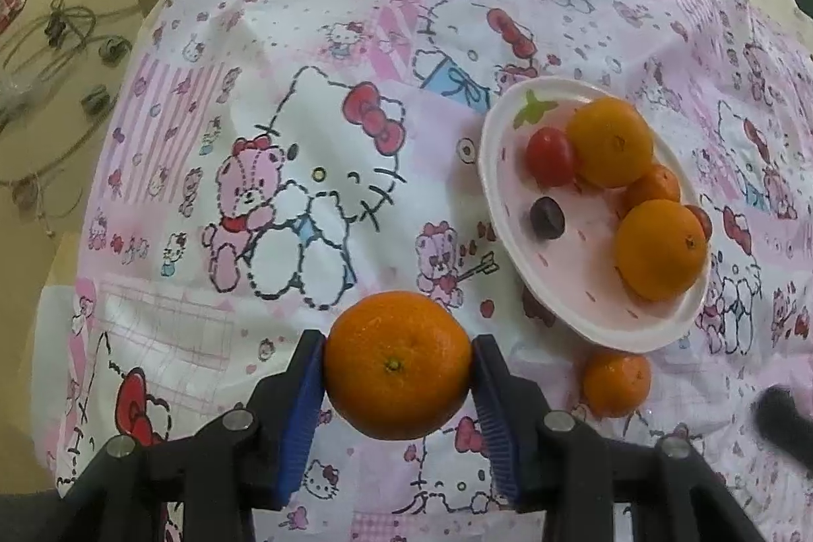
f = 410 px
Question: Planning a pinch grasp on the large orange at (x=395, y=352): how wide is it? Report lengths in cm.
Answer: My estimate is 4 cm.

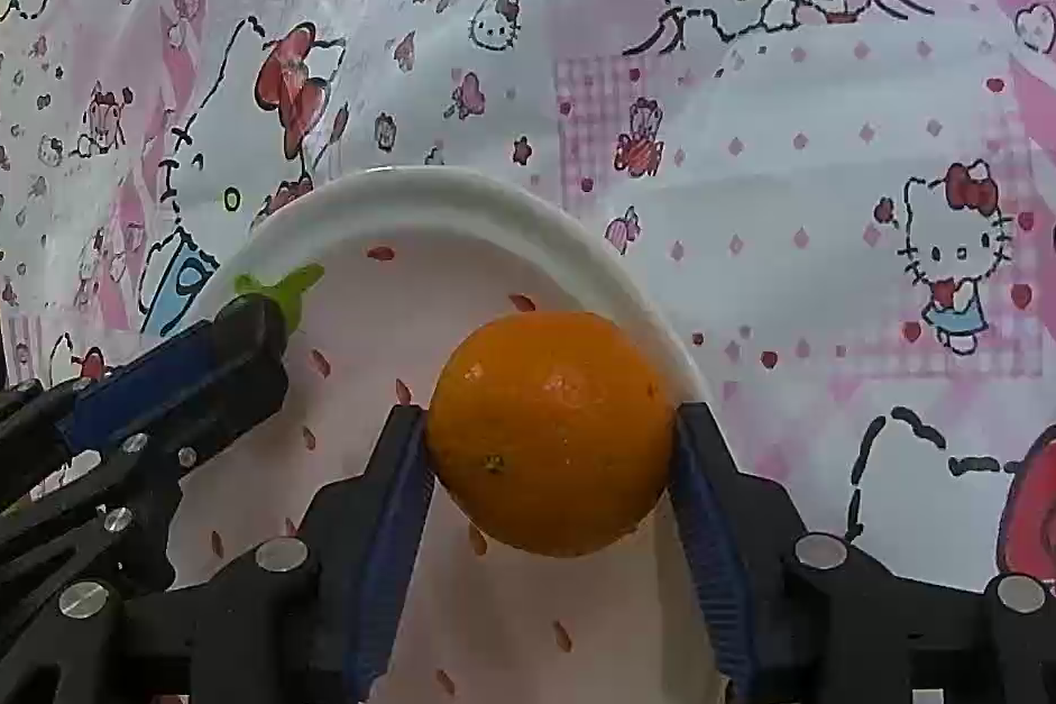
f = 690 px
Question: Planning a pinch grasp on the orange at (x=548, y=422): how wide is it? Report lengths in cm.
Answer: My estimate is 4 cm.

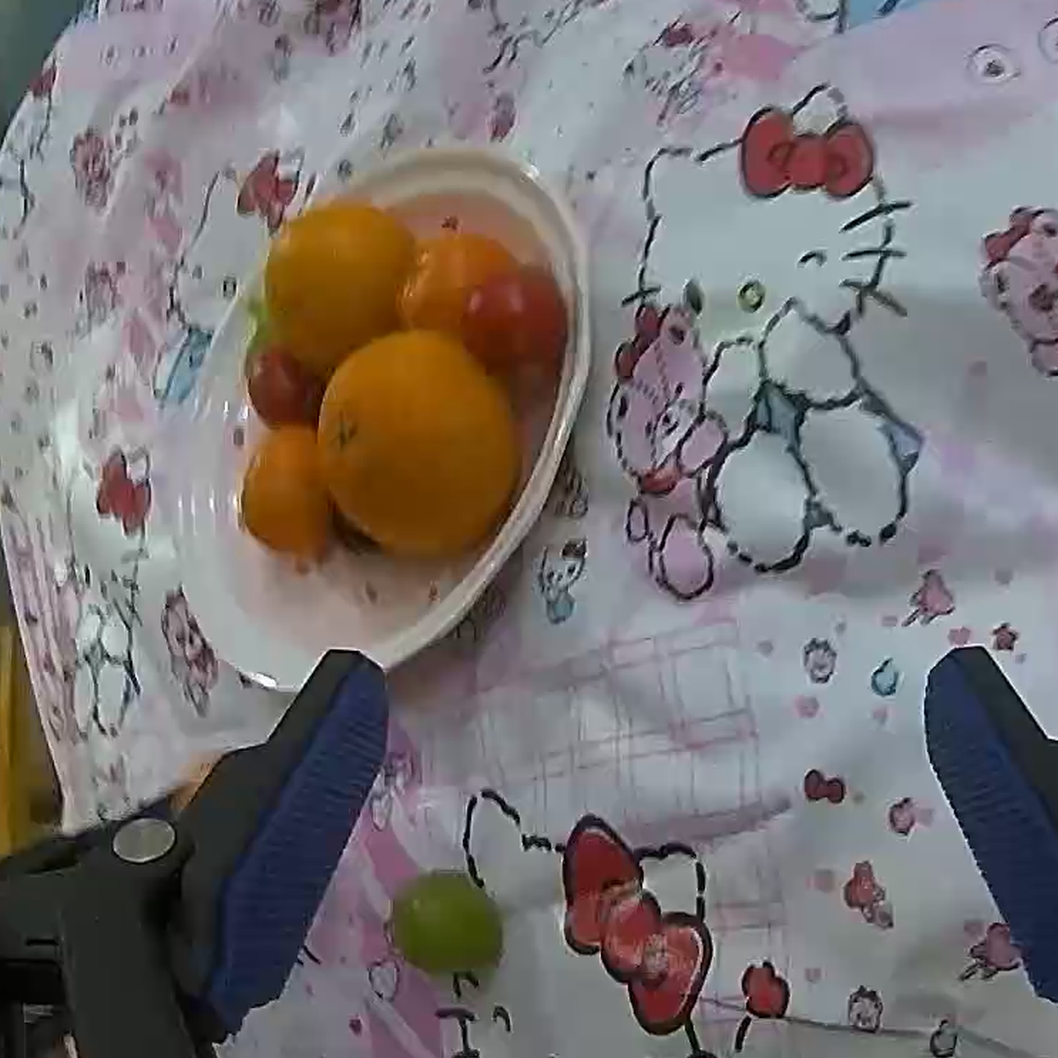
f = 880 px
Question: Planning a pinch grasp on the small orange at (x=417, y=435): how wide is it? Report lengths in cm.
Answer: My estimate is 6 cm.

